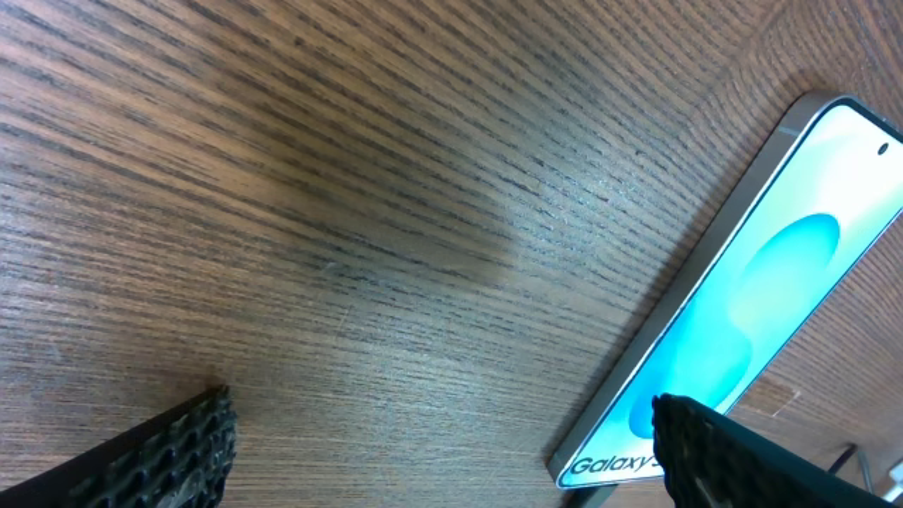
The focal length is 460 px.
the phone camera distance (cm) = 13
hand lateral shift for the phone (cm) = 10 right
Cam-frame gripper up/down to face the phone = up
